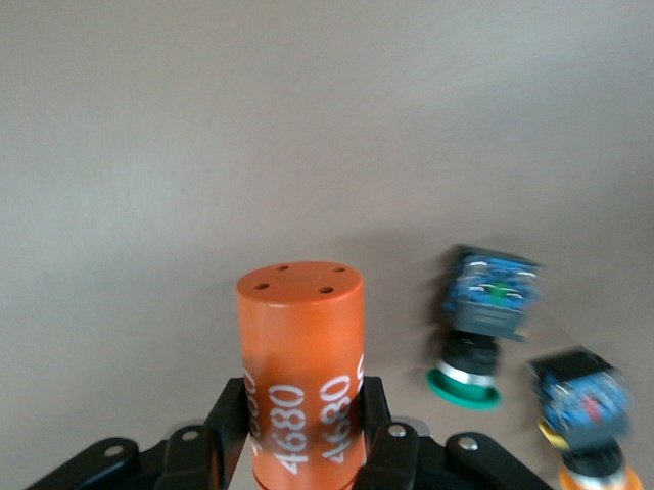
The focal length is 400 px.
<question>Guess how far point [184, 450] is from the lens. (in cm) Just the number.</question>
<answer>10.7</answer>
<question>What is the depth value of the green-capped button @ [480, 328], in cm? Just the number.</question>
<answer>19.4</answer>
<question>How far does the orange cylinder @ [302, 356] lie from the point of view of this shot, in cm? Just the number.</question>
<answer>13.2</answer>
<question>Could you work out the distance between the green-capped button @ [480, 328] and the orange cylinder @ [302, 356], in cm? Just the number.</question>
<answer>10.3</answer>
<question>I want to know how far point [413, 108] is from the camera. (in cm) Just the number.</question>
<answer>19.6</answer>
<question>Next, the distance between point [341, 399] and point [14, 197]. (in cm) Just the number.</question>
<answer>20.0</answer>
